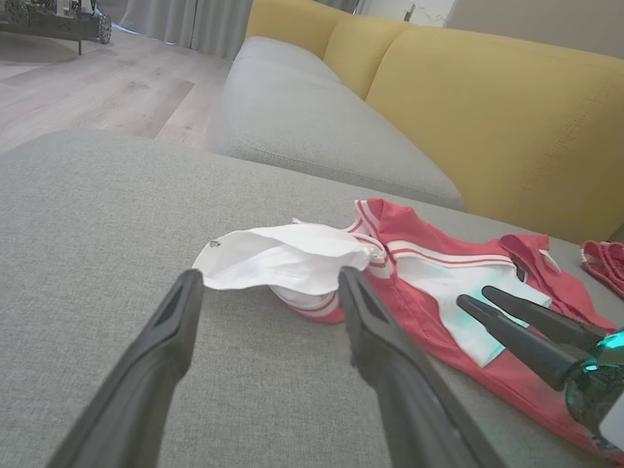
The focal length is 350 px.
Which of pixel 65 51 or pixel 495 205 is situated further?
pixel 65 51

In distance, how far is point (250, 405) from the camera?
0.193 metres

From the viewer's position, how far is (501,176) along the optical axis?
2.515ft

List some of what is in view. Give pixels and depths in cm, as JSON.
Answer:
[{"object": "yellow backrest", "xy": [520, 122], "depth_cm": 75.3}]

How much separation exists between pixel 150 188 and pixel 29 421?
231mm

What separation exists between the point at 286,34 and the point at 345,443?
261.8 centimetres

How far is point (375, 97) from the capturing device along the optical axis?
144.2 centimetres

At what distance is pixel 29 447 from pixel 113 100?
62.06 inches

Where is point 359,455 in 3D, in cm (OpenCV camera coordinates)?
(2.6, 12.4, 19.8)

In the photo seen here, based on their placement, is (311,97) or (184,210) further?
(311,97)

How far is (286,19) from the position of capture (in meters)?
2.292

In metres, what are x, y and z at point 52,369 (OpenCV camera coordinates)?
(-0.139, 0.073, 0.166)

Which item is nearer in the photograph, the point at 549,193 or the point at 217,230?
the point at 217,230

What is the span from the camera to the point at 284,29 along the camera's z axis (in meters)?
2.319

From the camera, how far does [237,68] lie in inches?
47.92

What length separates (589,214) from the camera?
0.758 m

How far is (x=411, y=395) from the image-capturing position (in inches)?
2.78

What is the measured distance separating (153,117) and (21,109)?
0.466 m
